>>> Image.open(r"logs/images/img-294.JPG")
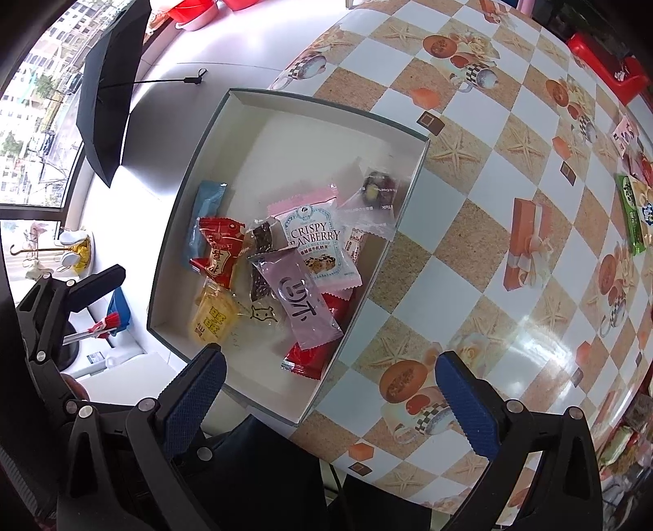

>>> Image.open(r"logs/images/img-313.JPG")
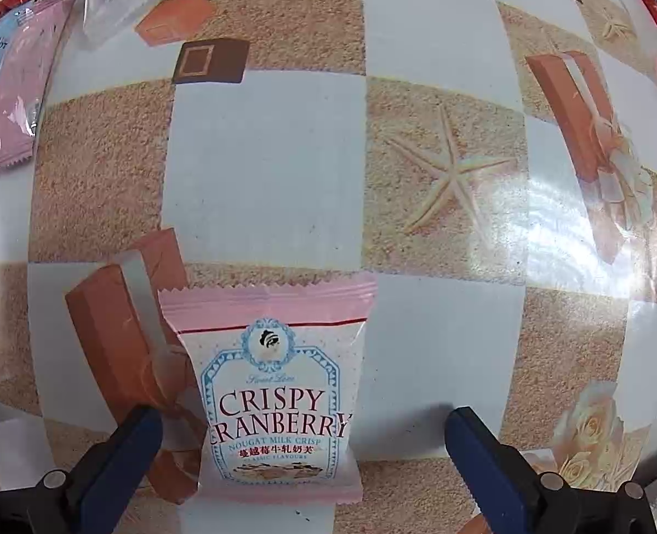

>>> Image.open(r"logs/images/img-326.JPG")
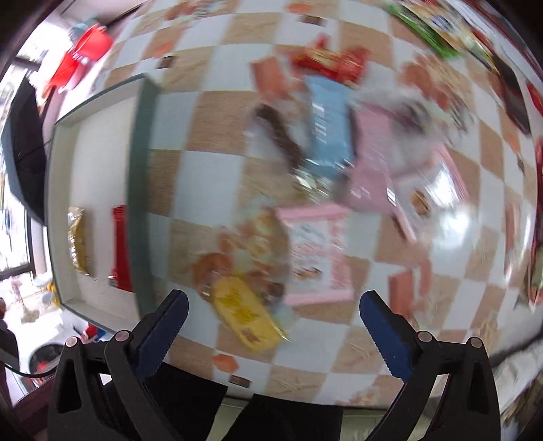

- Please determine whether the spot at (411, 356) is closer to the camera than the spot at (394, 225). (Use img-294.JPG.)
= No
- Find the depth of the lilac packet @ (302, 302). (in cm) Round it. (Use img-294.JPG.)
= 19
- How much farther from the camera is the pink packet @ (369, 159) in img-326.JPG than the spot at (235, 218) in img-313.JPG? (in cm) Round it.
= 6
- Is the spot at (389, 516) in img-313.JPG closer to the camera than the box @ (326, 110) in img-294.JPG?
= Yes
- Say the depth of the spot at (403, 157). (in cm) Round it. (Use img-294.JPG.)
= 21
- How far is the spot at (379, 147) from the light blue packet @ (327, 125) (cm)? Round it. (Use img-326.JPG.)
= 5
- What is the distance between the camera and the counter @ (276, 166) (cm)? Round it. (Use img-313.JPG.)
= 9
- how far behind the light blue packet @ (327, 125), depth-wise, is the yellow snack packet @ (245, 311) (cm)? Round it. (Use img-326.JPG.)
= 3
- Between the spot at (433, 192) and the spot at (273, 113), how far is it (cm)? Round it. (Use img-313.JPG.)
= 5
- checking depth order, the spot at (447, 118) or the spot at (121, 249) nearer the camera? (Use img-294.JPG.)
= spot at (447, 118)
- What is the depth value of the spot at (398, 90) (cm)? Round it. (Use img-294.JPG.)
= 20
